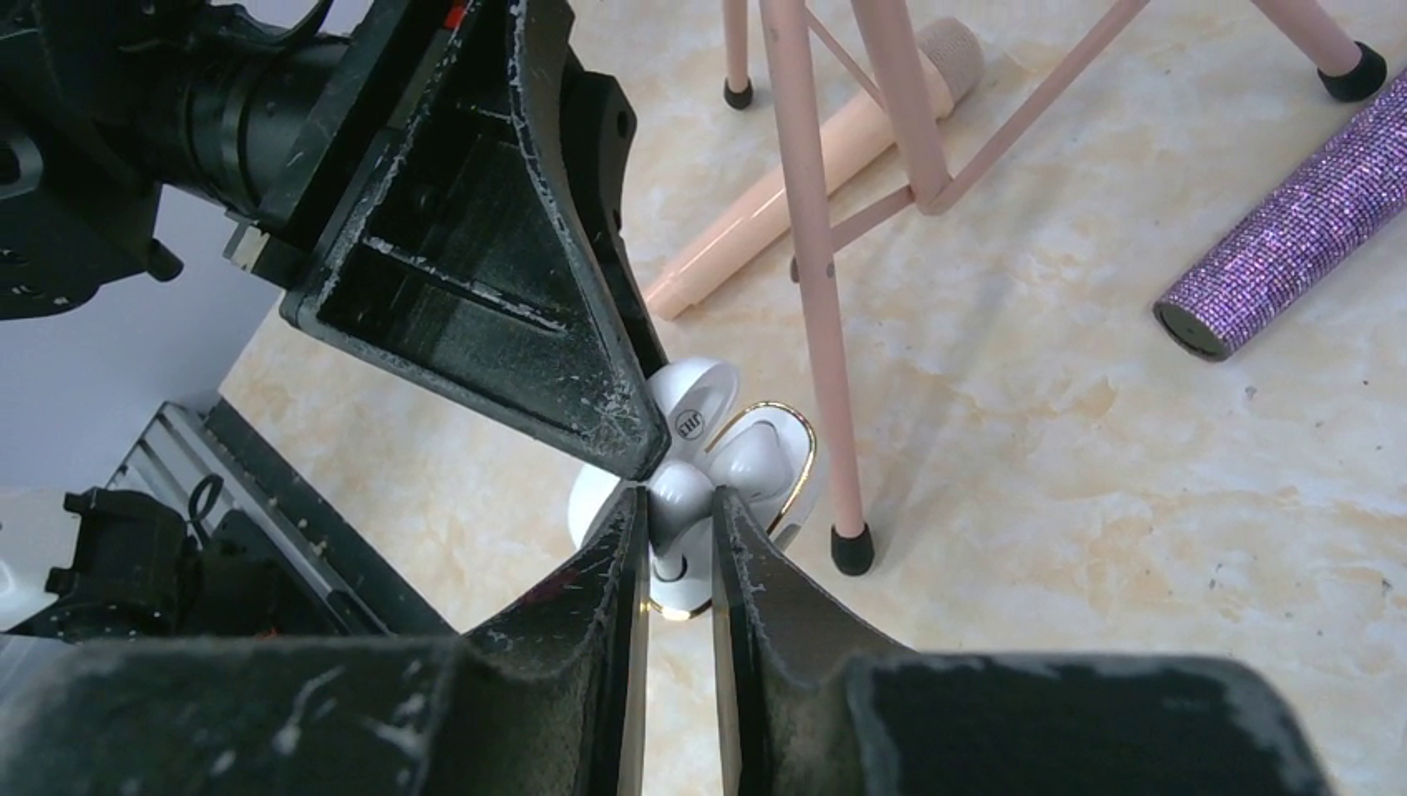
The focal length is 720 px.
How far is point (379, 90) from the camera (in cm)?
16.1
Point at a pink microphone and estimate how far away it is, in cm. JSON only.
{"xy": [856, 133], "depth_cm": 40.5}
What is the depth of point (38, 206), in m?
0.194
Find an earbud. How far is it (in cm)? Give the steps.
Position in the image: (749, 465)
Opposite edges: (716, 484), (782, 451)
Span in the image = √((782 - 716)² + (484 - 451)²) = 74 px
Physical span ≈ 1.6 cm
Distance = focal length · physical span / span in the image = 720 · 1.6 / 74 = 15.6 cm
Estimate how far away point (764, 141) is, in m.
0.478
